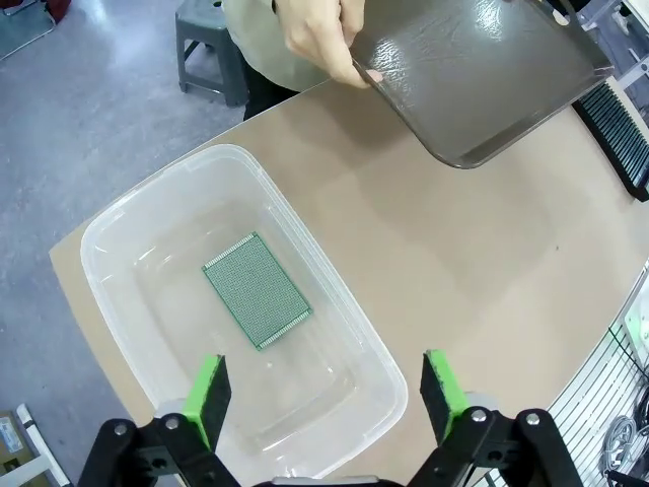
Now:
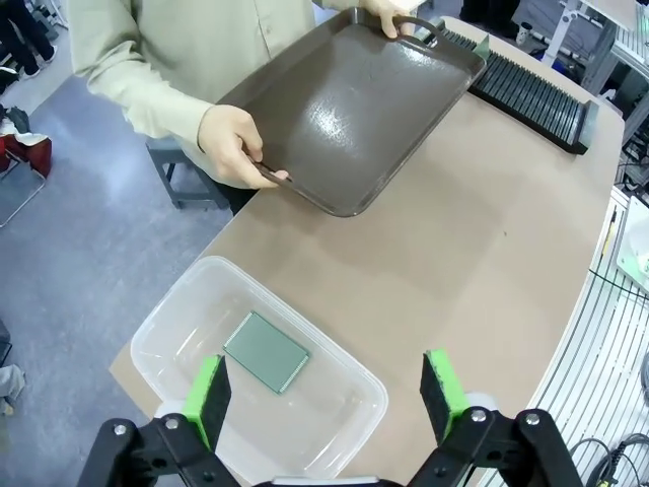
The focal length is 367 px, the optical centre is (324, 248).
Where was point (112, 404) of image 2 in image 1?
[46, 280]
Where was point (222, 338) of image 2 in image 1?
[205, 256]
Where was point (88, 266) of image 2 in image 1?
[68, 125]
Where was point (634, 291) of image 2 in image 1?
[628, 352]
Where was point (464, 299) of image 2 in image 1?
[499, 305]
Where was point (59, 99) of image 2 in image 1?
out of view
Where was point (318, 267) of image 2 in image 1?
[353, 207]
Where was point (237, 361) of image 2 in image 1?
[216, 291]
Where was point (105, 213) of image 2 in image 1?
[105, 75]
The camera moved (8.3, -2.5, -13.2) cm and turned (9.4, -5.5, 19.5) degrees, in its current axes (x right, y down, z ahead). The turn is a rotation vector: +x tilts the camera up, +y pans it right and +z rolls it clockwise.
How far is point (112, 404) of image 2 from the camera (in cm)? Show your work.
Match in image 1: (46, 280)
Lens distortion: too large to triangulate
Estimated depth ≈ 129.6 cm
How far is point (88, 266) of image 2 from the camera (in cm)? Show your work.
Match in image 1: (68, 125)
Lens distortion: too large to triangulate
Estimated depth ≈ 154.9 cm
